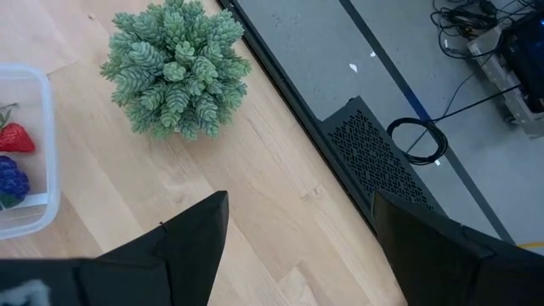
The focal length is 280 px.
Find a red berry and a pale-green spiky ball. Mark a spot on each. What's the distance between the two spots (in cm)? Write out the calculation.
Red berry: pixel (15, 138), depth ≈ 29.0 cm
Pale-green spiky ball: pixel (174, 68), depth ≈ 24.1 cm
Gap across the image ≈ 19.6 cm
Depth gap = 29.0 - 24.1 = 4.9 cm
Straight-line distance = √(gap across the image² + depth gap²) = √(19.6² + 4.9²) = 20.2 cm
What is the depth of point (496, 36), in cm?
162.8
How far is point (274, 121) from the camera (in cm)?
40.6
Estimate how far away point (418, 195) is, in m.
0.791
